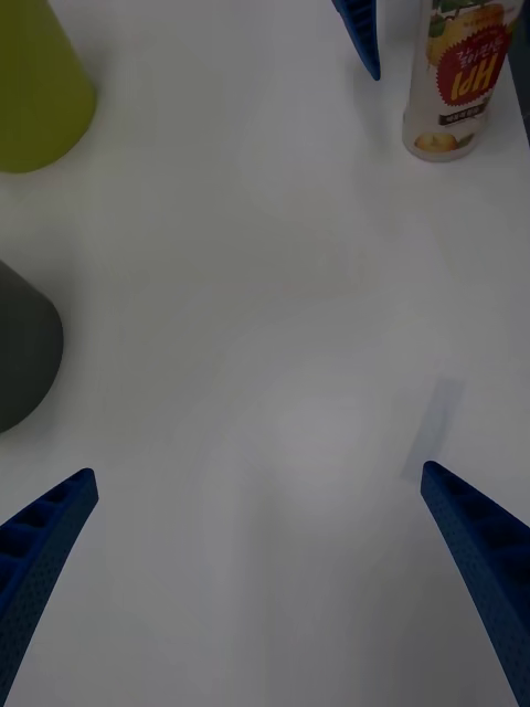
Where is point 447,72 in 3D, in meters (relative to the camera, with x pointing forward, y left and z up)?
(0.304, -0.130, 0.200)

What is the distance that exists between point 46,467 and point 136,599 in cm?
13.9

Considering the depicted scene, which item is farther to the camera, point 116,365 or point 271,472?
point 116,365

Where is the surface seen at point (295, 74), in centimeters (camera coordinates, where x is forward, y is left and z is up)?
(46.1, -3.4, 30.1)

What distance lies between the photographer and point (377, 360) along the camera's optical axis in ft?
1.141

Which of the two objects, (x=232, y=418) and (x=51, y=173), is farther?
(x=51, y=173)

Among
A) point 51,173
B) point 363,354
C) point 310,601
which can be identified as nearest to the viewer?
point 310,601

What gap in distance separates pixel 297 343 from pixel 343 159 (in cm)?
18.9

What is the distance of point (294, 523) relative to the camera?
1.058 feet

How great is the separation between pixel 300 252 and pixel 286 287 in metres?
0.037

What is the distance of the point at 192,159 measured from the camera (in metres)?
0.454

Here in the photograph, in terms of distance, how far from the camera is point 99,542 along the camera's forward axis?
0.345 meters

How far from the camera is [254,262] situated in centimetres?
39.9

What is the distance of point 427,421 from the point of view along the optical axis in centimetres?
32.6

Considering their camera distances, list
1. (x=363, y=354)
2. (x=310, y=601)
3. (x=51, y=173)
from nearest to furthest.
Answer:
(x=310, y=601) → (x=363, y=354) → (x=51, y=173)

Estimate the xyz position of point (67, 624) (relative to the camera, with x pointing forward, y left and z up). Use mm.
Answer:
(329, 150, -206)

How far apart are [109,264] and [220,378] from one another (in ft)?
0.562

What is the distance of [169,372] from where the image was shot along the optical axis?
382mm

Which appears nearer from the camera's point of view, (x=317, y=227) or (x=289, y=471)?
(x=289, y=471)

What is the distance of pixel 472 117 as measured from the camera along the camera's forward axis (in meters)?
0.344

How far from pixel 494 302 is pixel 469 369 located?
0.060 m

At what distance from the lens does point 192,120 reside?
472 mm

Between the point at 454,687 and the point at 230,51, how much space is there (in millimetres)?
619
